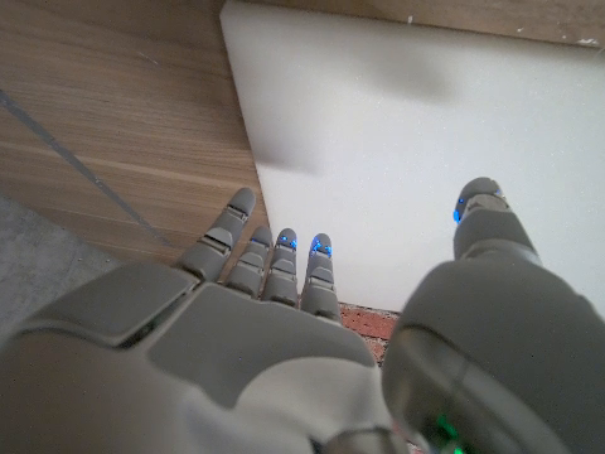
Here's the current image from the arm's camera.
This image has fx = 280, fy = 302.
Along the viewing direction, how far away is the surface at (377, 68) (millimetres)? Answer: 158 mm
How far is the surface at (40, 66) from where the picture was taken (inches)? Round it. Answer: 8 in
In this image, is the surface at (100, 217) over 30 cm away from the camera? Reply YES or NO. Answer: YES
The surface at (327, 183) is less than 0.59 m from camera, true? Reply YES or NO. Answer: YES
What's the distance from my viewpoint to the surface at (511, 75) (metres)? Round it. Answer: 0.15 m
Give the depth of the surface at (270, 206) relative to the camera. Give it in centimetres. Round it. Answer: 31 cm
